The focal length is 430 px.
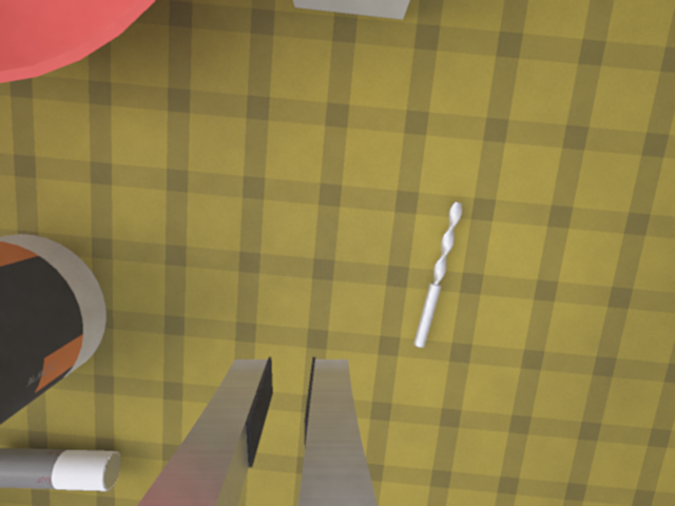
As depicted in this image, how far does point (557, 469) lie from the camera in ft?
0.587

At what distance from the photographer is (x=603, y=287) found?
0.164 metres

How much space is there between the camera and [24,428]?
0.593 feet

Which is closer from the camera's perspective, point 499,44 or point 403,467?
point 499,44

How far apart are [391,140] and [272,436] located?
0.128m

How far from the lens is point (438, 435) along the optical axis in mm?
177

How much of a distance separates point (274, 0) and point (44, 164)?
103 mm

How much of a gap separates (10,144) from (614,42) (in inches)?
8.54

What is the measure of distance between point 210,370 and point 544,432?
0.452ft

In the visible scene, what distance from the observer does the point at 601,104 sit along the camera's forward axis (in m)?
0.151

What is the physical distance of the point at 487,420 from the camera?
0.175 metres

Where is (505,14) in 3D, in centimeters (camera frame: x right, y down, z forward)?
(5.7, -8.1, 14.6)

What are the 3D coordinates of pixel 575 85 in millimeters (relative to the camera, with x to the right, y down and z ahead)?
(83, -58, 150)

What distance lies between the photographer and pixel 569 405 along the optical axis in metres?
0.173

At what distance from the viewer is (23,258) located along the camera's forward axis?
144mm

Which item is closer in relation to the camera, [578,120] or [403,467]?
[578,120]

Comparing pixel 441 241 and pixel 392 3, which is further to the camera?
pixel 441 241

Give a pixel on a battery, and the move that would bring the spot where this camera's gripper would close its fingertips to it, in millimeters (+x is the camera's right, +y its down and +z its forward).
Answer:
[59, 468], offset (-99, 58, 77)
